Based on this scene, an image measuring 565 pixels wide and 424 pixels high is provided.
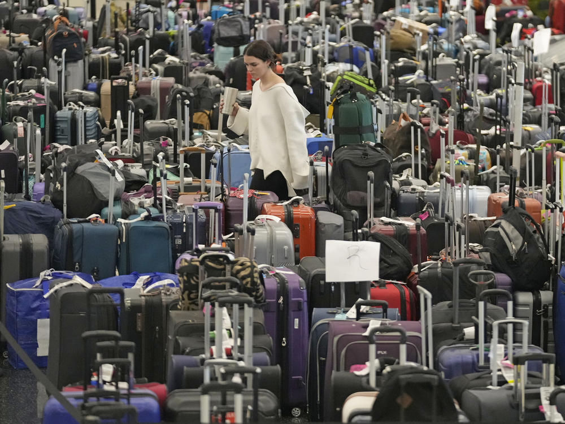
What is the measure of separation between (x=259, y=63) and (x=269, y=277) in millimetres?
2826

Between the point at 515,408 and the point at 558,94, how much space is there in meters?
16.2

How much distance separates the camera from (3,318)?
545 inches

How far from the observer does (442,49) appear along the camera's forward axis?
29.7m

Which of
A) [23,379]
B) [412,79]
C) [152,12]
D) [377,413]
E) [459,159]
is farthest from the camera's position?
[152,12]

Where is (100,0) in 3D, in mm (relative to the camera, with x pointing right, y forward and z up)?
(-2663, 35875, 3093)

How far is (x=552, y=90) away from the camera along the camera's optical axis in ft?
85.9

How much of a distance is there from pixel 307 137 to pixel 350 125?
1.85m

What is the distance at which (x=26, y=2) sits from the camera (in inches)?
1346

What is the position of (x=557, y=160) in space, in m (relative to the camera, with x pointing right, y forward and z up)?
(1.87, 16.70, 0.35)

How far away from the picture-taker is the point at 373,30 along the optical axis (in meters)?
31.3

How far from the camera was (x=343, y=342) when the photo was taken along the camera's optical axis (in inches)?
436

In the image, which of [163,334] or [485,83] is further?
[485,83]

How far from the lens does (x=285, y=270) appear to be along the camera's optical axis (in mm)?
12906

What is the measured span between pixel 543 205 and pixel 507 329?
4.84 meters

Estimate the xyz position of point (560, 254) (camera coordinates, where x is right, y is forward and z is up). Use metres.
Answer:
(1.59, 14.05, -0.24)

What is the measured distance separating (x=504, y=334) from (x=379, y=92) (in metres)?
10.7

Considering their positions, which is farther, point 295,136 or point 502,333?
point 295,136

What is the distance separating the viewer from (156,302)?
1248 cm

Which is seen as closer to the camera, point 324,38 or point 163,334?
point 163,334

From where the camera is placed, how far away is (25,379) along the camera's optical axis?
13156 millimetres

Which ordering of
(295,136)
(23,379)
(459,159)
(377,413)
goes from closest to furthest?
(377,413), (23,379), (295,136), (459,159)

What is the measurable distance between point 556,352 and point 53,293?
2.81m
